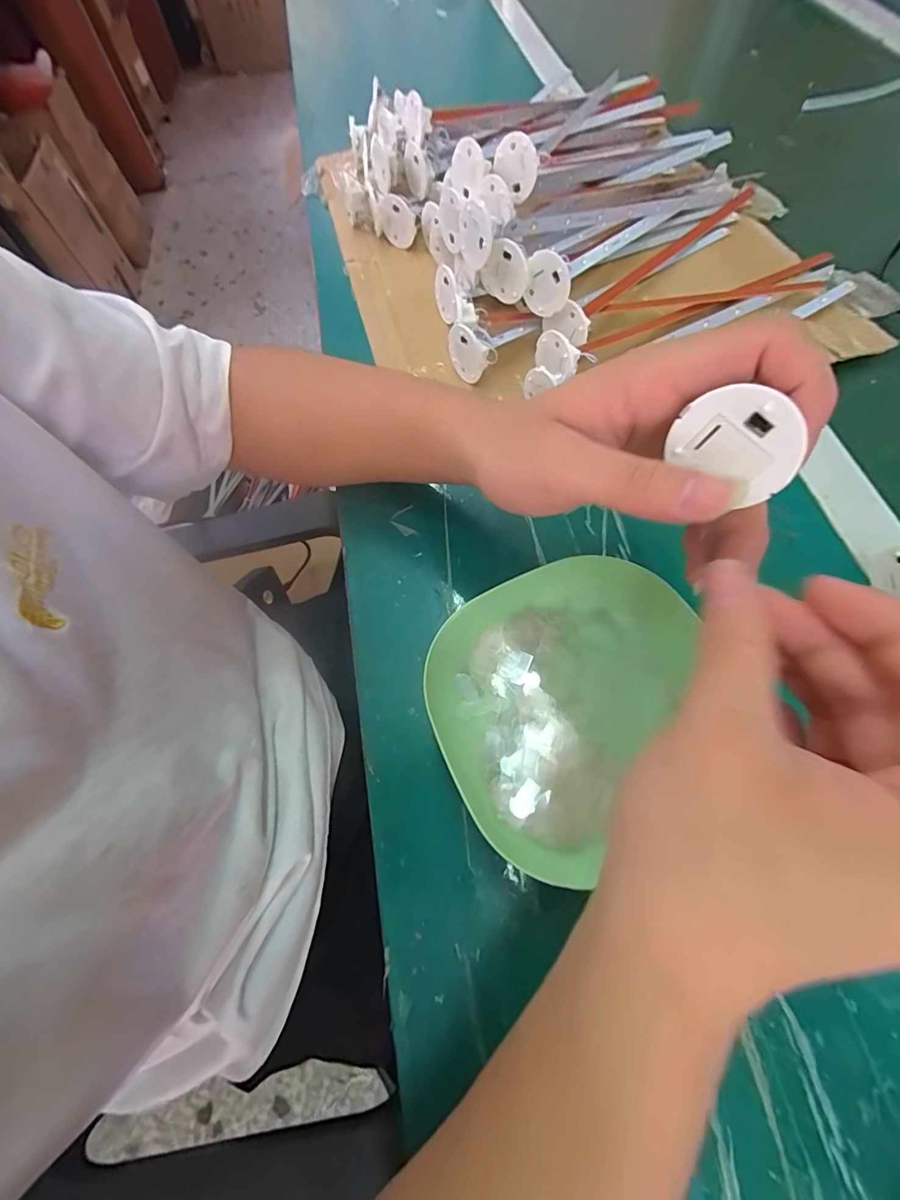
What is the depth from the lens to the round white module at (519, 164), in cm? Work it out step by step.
Edge pixels: (515, 131), (515, 204)
True span parallel to the image plane ~ 5.5 cm
Apparent span = 204 - 131 = 73 px
Focal length ~ 460 px
Depth = focal length * true span / apparent span = 460 * 5.5 / 73 = 34.7 cm
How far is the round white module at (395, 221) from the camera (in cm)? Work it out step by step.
Edge pixels: (395, 194), (400, 249)
True span parallel to the image plane ~ 5.0 cm
Apparent span = sqrt((400 - 395)**2 + (249 - 194)**2) = 55 px
Depth = focal length * true span / apparent span = 460 * 5.0 / 55 = 41.8 cm
